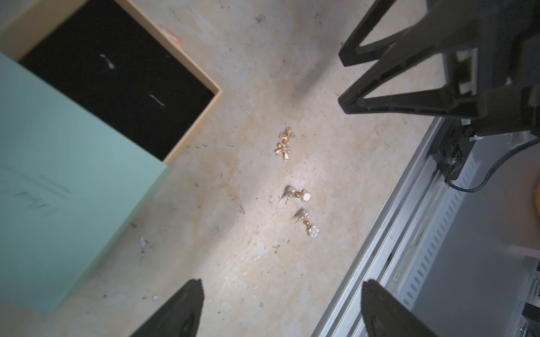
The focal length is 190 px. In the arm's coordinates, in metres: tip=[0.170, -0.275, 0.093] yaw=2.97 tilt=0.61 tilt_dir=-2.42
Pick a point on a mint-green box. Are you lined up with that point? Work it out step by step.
Mint-green box: at (58, 175)
Spot straight below the gripper: (240, 238)
Offset right in the picture ≈ -0.100 m
Offset up in the picture ≈ 0.053 m
Picture right, in the arm's axes = (cos(yaw), sin(yaw)) = (cos(2.97), sin(2.97)) = (-0.985, 0.171)
Picture up, in the arm's axes = (-sin(yaw), cos(yaw)) = (-0.171, -0.985)
Move = offset right * picture right + offset up * picture up = -0.100 * (-0.985, 0.171) + 0.053 * (-0.171, -0.985) = (0.089, -0.069) m
Goal = tip + move = (0.170, -0.275) + (0.089, -0.069) = (0.259, -0.344) m
Distance to move = sqrt(0.089^2 + (-0.069)^2) = 0.113 m
Lined up (within 0.02 m)? 0.113 >= 0.02, so no
